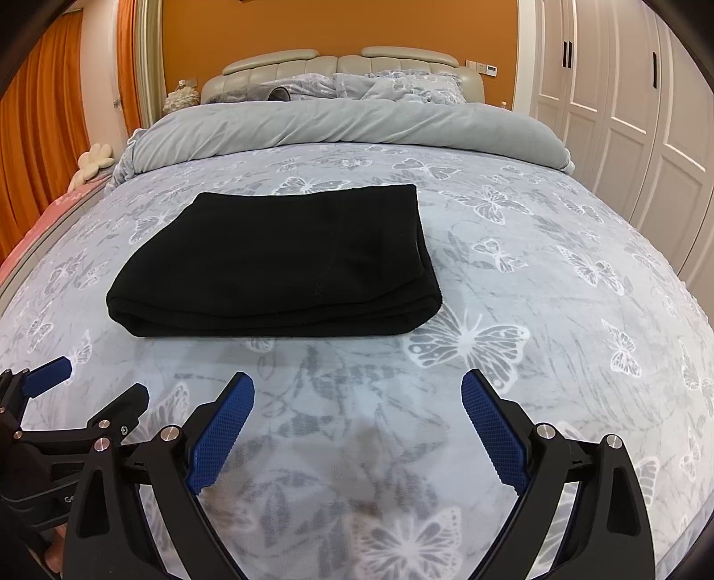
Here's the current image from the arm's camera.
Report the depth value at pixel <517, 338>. It's 8.5 inches away.
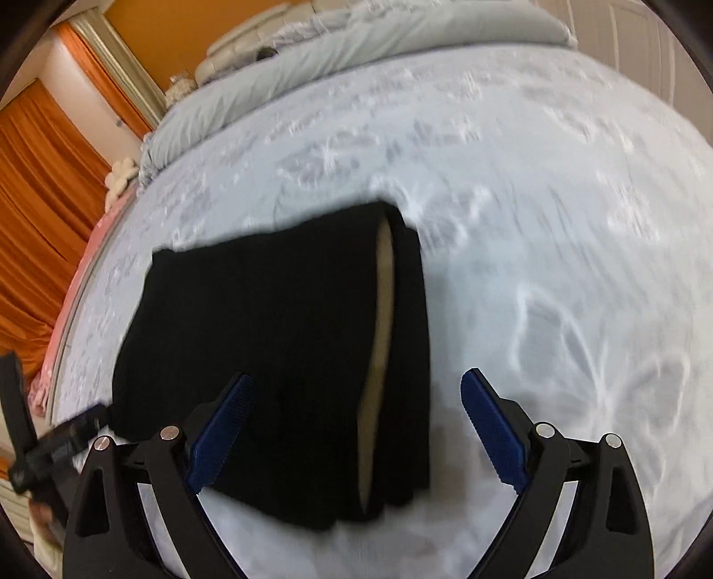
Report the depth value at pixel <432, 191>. It's 8.6 inches away.
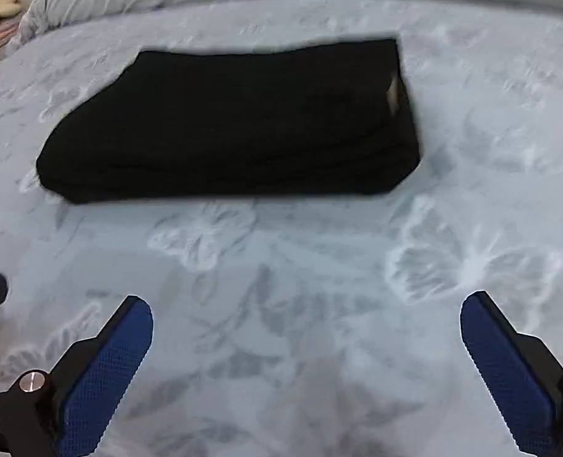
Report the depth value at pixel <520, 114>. It's 12.7 inches away.
